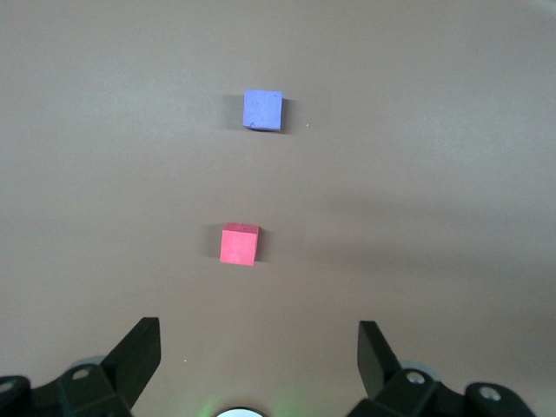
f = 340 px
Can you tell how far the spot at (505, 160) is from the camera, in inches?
Approximately 24.6 inches.
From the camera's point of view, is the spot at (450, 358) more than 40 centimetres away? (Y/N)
Y.
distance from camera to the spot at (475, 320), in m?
About 0.680 metres from the camera.
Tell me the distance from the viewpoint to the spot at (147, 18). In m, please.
Roughly 0.577 metres from the viewpoint.
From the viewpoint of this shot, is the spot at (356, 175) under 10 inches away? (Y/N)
N.
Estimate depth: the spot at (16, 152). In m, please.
Around 0.615 metres.
